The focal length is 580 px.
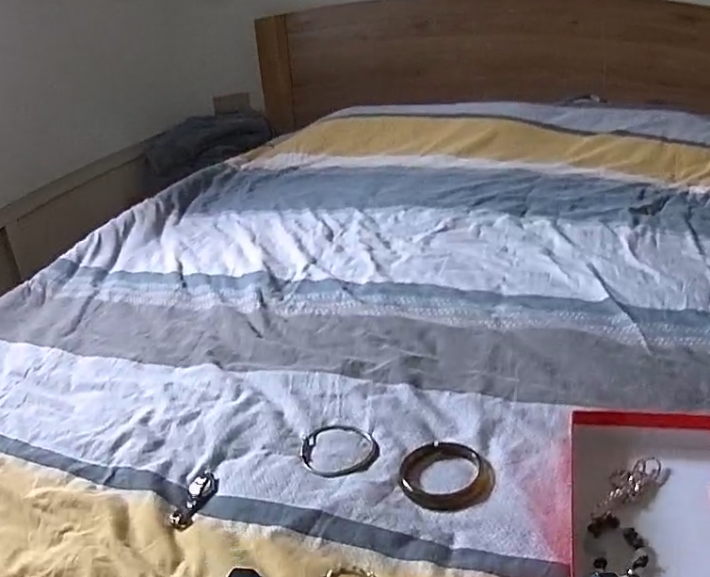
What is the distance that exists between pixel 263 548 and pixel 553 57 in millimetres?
1758

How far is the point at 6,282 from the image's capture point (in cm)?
163.8

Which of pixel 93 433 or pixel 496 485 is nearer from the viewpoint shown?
pixel 496 485

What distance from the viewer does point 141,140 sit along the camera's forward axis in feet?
7.08

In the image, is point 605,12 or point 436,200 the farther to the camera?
point 605,12

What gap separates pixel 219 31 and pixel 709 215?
6.132ft

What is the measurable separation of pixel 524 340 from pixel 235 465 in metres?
0.35

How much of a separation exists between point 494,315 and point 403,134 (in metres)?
1.00

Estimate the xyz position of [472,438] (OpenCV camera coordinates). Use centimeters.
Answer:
(10.5, 13.3, 49.9)

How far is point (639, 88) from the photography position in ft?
5.36

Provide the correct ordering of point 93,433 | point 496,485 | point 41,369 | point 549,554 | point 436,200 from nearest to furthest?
point 549,554
point 496,485
point 93,433
point 41,369
point 436,200

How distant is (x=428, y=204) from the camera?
3.770 feet

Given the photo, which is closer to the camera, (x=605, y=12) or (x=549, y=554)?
(x=549, y=554)

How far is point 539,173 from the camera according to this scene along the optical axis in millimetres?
1309

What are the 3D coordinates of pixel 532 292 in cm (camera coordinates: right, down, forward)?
(23.7, 0.0, 75.9)

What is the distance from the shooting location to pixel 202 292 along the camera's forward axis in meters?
0.90

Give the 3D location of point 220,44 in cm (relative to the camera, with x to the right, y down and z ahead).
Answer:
(-54.3, -99.5, 214.6)

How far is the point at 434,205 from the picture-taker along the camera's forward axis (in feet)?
3.72

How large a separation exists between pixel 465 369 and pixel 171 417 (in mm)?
316

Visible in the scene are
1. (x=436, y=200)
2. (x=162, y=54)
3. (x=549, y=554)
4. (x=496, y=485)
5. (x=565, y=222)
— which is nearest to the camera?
(x=549, y=554)

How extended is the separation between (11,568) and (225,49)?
211.7 centimetres

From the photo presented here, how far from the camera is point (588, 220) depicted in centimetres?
101.2

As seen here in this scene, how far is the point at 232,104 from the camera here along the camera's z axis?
2251 mm
